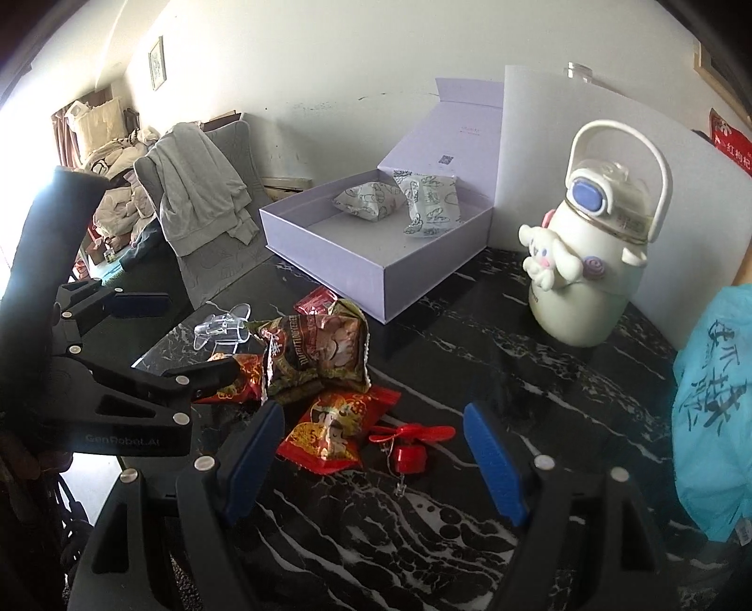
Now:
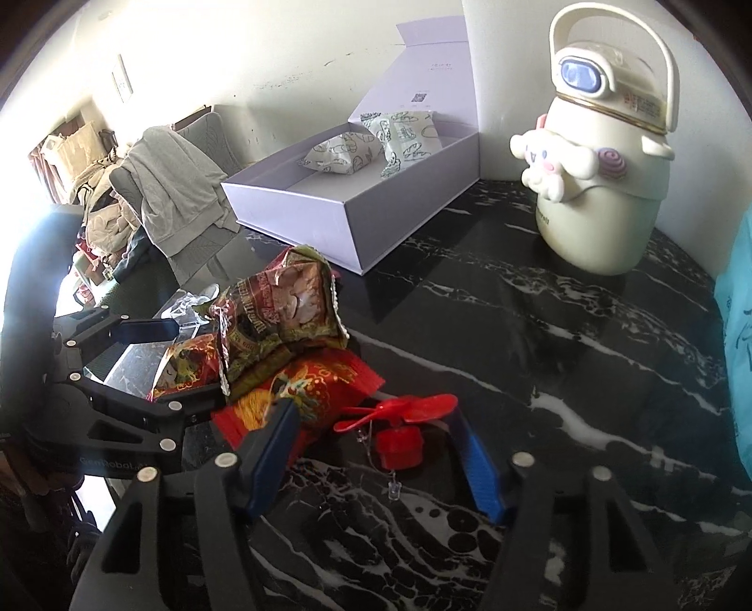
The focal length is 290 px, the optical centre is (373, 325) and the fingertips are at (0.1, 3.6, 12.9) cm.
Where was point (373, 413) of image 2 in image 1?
[397, 433]
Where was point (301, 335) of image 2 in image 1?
[334, 374]
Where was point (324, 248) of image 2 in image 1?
[355, 297]
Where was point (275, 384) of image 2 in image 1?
[313, 414]
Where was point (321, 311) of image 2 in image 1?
[353, 359]
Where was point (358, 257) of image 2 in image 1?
[384, 311]
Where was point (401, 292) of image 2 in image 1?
[414, 342]
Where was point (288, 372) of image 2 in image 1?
[321, 403]
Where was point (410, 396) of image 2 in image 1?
[418, 424]
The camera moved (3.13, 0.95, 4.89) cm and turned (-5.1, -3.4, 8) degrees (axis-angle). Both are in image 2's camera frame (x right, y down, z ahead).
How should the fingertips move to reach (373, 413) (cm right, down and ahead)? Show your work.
In image 1: (397, 433)
Lens distortion: small
Corrected for the turn = (397, 433) rotated by (5.1, 3.4, -8) degrees = (426, 400)
Parallax in x = 426 - 373 = 53 px
Pixels from centre = 426 - 373 = 53 px
Depth = (focal length * move right - pixels from centre * move ahead) / parallax = (290 * 3.13 - 53 * 4.89) / 53 = (907.7 - 259.17) / 53 = 648.53 / 53 = 12.2 cm
Right of the camera = (x - centre x) * depth / focal length = (373 - 373) * 12.2 / 290 = 0.0 cm
Down from the camera = (y - centre y) * depth / focal length = (413 - 325) * 12.2 / 290 = 3.7 cm
From the fingertips = (right, down, depth) - fingertips = (0.0, 3.7, 12.2) - (0.1, 3.6, 12.9) = (-0.1, 0.1, -0.7) cm
Between the fingers? yes
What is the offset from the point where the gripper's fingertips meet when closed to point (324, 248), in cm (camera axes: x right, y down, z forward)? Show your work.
In image 1: (355, 297)
Lens distortion: small
Corrected for the turn = (355, 297) rotated by (5.1, 3.4, -8) degrees = (367, 272)
Parallax in x = 367 - 324 = 43 px
Pixels from centre = 367 - 373 = -6 px
Depth = (focal length * move right - pixels from centre * move ahead) / parallax = (290 * 3.13 - (-6) * 4.89) / 43 = (907.7 - (-29.34)) / 43 = 937.04 / 43 = 21.8 cm
Right of the camera: about -3.9 cm
Down from the camera: about -6.0 cm
From the fingertips = (right, down, depth) - fingertips = (-3.9, -6.0, 21.8) - (0.1, 3.6, 12.9) = (-4.0, -9.6, 8.9) cm
Between the fingers? no
